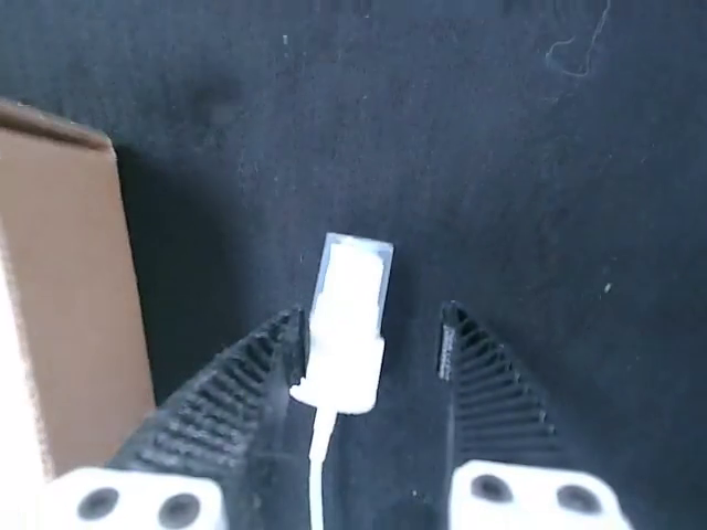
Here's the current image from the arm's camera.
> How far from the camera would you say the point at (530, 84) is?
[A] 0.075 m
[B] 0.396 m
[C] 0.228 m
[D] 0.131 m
D
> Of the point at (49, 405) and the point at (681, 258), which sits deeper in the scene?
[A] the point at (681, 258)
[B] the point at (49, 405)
A
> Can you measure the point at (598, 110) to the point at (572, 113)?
0.006 m
